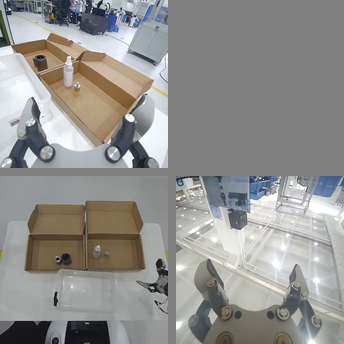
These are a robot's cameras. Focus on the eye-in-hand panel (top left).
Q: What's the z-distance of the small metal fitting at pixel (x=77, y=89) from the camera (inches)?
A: Depth: 14.1 inches.
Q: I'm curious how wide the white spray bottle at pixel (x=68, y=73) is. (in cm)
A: I'd estimate 3.8 centimeters.
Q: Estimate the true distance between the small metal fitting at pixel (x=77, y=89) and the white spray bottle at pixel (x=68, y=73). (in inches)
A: It comes to 2.8 inches.
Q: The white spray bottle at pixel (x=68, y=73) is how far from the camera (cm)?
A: Close to 35.3 centimeters.
